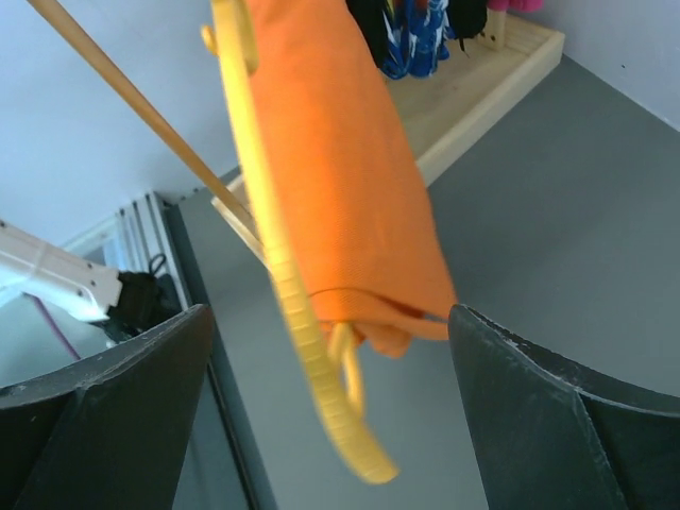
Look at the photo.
Compute the depth of the spot at 396,28 in camera coordinates. Report lengths in millimeters. Format: JSON
Answer:
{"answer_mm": 448}
am i right that the spot at 531,89 is further from camera than the spot at 281,458
Format: JSON
Answer:
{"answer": true}
how far is the spot at 116,403 from the spot at 281,458 in real life
Report lengths in millimeters. Format: JSON
Answer:
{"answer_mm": 498}
Camera-to-spot at 28,77 range in millimeters? Format: JSON
Answer:
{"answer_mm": 594}
The spot at 290,192 is how far from the camera in millimeters? Format: JSON
Answer:
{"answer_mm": 230}
